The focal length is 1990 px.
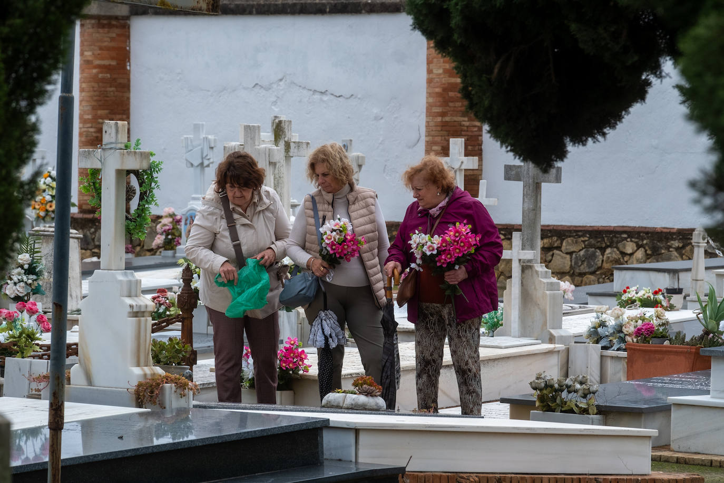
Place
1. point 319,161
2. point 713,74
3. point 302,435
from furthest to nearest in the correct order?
1. point 319,161
2. point 302,435
3. point 713,74

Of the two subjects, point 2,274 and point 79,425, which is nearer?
point 2,274

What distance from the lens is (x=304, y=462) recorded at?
8.09 m

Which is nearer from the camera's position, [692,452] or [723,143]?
[723,143]

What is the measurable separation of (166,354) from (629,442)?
3795mm

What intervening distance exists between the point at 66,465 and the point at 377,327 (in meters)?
3.78

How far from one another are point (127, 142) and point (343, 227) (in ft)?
4.12

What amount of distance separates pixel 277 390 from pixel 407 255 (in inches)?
81.2

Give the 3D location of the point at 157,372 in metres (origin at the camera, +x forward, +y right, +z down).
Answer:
(9.76, -1.00, 0.64)

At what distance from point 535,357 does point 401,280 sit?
5.55 meters

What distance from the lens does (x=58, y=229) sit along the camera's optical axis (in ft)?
19.7

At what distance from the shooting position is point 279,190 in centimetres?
1643

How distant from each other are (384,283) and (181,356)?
208cm

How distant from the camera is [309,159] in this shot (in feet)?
33.8

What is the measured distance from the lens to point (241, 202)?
33.6 ft

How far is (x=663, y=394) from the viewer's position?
38.5ft

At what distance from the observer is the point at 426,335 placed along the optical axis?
10.3m

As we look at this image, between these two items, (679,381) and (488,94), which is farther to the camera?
(679,381)

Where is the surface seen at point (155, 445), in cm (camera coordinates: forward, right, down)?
(719, -75, 74)

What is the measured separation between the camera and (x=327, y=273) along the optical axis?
10.2 metres

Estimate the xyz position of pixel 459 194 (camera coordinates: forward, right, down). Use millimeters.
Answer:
(10368, 507, -246)

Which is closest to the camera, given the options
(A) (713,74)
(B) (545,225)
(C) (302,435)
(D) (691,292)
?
(A) (713,74)

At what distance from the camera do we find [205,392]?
1228 centimetres
